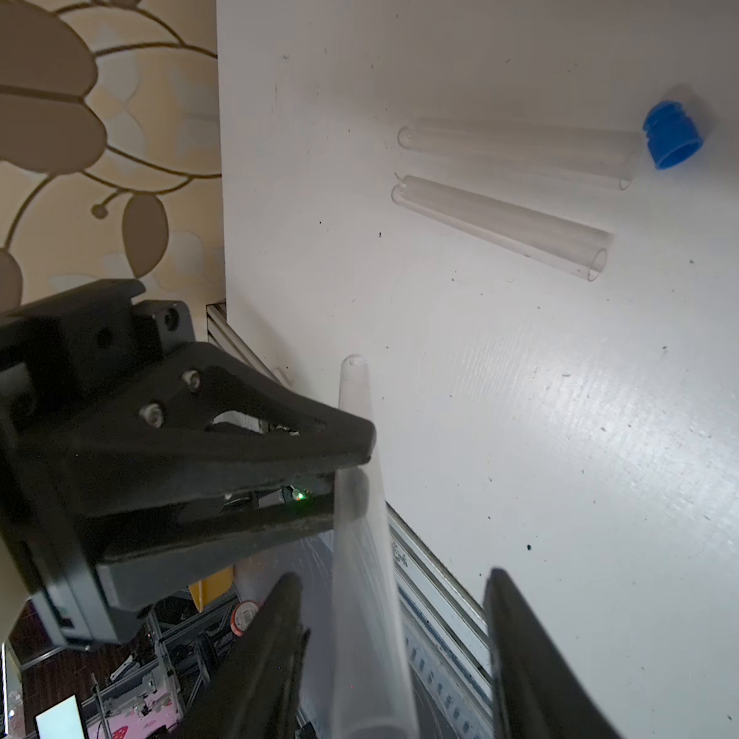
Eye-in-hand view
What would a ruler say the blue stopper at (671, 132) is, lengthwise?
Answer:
23 millimetres
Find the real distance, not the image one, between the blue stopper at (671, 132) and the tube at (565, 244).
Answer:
59 millimetres
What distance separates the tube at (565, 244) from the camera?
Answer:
207 millimetres
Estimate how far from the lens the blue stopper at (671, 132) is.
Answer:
159 millimetres
